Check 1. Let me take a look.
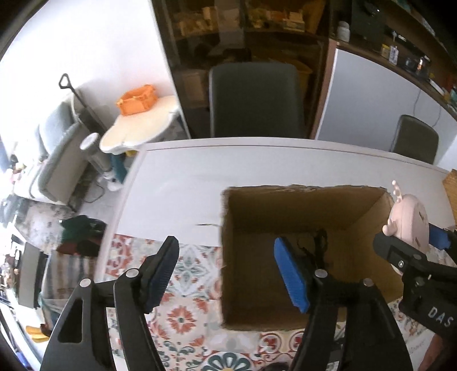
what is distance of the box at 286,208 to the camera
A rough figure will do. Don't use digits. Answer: twenty-two centimetres
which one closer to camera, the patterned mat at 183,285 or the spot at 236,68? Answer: the patterned mat at 183,285
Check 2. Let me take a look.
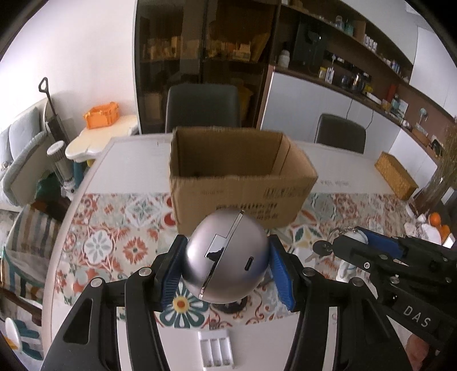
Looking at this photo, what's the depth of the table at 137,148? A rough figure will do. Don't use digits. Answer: fifty-one centimetres
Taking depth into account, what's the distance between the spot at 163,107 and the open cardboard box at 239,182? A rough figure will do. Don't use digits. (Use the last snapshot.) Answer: one hundred eleven centimetres
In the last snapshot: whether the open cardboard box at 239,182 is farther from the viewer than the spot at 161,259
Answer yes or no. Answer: yes
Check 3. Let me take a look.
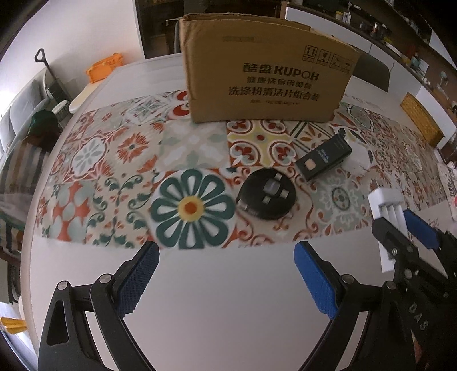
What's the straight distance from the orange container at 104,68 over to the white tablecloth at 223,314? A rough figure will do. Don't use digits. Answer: one hundred fifty-six centimetres
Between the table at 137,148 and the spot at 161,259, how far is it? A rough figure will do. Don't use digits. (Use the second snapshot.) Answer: fifty-three centimetres
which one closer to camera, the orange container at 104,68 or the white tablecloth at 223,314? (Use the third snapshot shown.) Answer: the white tablecloth
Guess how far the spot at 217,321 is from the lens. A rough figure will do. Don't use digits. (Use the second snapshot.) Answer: twenty-three centimetres
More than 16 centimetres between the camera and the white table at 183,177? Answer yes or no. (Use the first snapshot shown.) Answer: yes
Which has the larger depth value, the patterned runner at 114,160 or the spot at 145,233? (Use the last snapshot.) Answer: the patterned runner at 114,160
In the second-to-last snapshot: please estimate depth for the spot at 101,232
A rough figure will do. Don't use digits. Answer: thirty centimetres
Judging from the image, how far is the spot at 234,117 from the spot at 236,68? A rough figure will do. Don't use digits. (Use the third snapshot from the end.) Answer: twenty-one centimetres
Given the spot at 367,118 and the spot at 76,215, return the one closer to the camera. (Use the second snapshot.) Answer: the spot at 76,215
